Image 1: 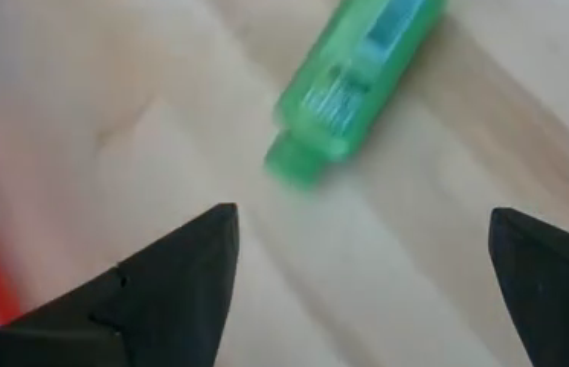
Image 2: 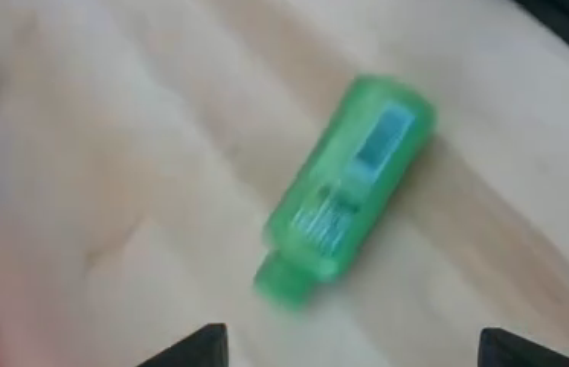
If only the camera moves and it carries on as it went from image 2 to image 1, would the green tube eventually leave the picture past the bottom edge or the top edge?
The top edge.

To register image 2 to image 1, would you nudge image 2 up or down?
Up.

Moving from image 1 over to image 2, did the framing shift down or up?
Up.

